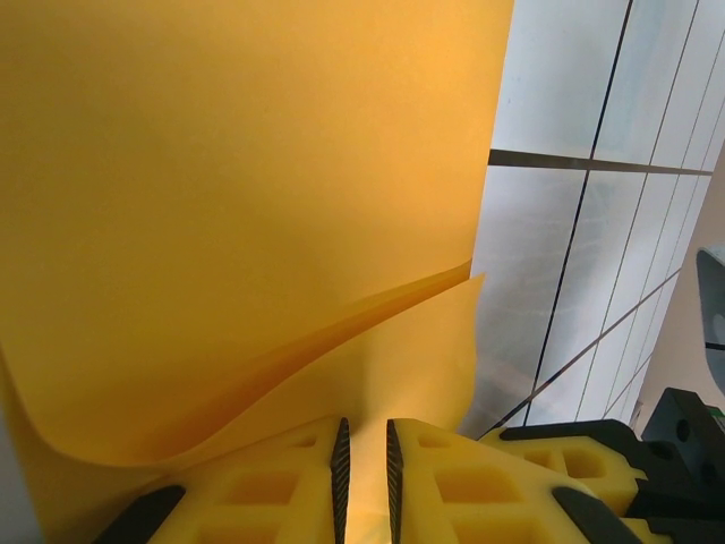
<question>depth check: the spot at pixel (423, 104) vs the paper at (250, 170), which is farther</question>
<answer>The spot at pixel (423, 104), it's more distant.</answer>
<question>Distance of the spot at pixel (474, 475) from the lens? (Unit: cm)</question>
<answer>7.1 cm, roughly.</answer>
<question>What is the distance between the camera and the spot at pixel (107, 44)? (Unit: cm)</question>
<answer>It's about 4.7 cm away.</answer>
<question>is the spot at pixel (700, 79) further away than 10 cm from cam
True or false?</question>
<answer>true</answer>
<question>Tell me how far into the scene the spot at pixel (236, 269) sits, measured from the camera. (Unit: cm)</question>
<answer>Approximately 6.6 cm.</answer>
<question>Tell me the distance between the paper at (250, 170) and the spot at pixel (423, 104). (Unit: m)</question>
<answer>About 0.040 m apart.</answer>
